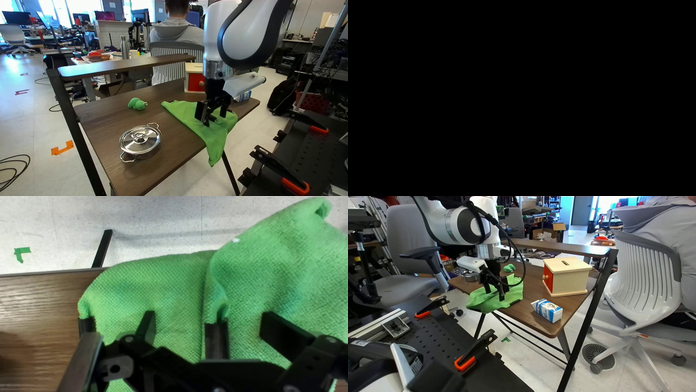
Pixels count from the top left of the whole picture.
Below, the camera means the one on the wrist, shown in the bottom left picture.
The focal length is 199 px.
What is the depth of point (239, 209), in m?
0.799
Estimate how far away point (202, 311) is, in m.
0.150
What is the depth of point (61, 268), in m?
0.948
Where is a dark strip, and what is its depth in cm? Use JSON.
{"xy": [216, 340], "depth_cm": 14.3}
